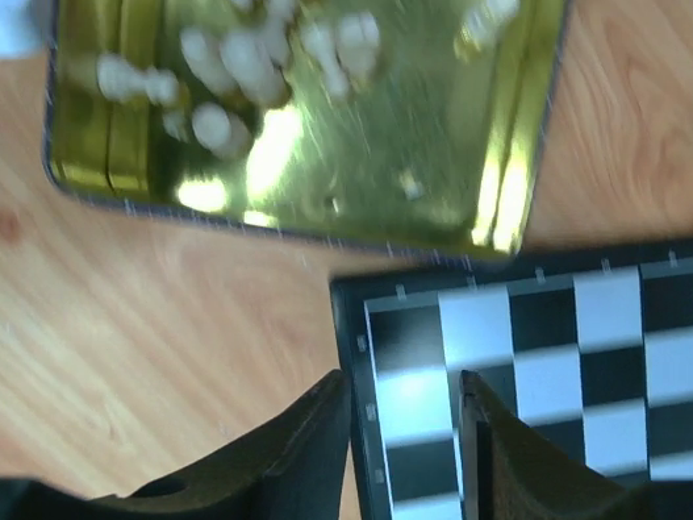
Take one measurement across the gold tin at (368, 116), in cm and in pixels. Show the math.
Physical size ≈ 19.2 cm
Edge pixels: (50, 94), (542, 129)
Size in pixels = sqrt((542 - 50)^2 + (129 - 94)^2) = 493 px
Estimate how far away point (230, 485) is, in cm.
7.3
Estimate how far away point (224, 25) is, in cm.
23.5
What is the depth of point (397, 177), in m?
0.254
